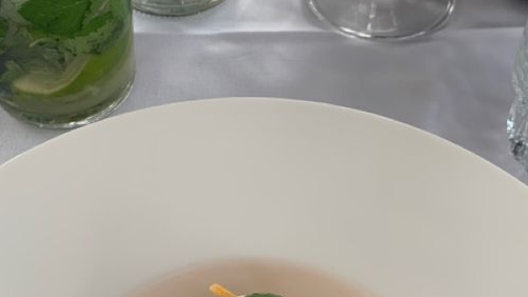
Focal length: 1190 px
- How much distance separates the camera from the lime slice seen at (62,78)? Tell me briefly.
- From the lens, the lime slice seen at (62,78) is about 44.0 cm away.
